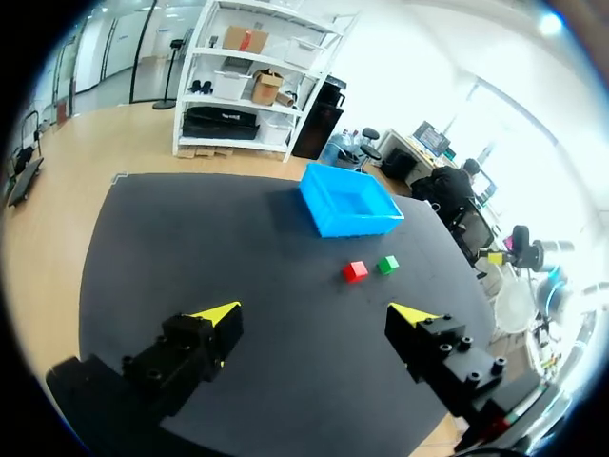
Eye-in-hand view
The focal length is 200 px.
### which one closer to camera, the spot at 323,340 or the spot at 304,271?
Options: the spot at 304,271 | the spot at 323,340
the spot at 323,340

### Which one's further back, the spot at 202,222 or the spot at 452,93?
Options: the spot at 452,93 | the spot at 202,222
the spot at 452,93

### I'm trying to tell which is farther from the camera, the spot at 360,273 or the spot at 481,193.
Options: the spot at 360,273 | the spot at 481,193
the spot at 481,193

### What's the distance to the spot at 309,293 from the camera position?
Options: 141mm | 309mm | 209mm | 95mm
309mm

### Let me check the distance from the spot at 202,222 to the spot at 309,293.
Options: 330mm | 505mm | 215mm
215mm

